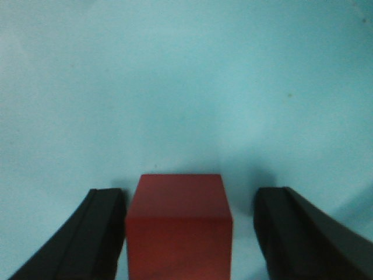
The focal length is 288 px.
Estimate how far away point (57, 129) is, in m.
0.126
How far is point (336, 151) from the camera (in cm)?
13.2
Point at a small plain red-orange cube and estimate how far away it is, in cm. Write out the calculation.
Position in the image: (178, 228)
Endpoints: (126, 226), (232, 226)
Size in pixels = 232 − 126 = 106 px
Real size ≈ 3.5 cm
Depth = focal length × real size ÷ size in pixels = 288 × 3.5 ÷ 106 = 9.5 cm
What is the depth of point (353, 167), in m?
0.134
